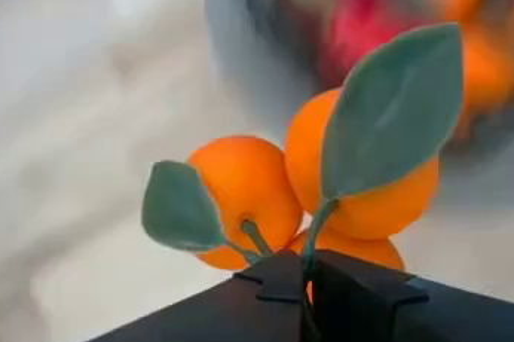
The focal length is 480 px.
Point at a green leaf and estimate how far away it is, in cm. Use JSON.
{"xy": [392, 122], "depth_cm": 10.7}
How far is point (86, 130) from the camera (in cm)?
33.6
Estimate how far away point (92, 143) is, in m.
0.333
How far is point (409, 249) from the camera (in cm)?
31.3
